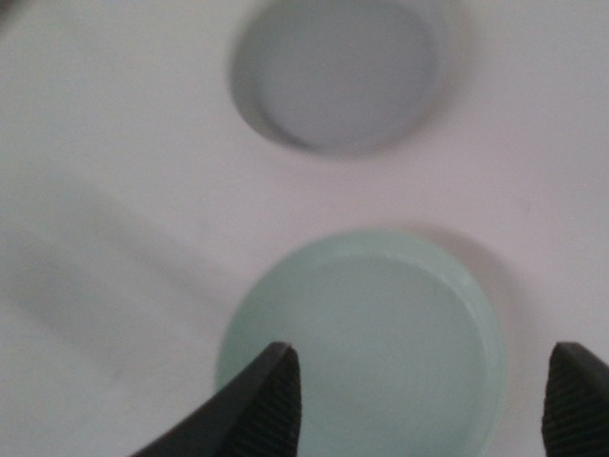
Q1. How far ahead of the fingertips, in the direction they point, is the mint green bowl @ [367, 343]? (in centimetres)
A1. Around 22.5 centimetres forward.

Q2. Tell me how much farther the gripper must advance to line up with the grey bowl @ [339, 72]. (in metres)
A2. 0.396 metres ahead.

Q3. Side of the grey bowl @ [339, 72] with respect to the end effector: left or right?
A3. Left.

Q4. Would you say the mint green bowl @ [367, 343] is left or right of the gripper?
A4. Hmm, left.

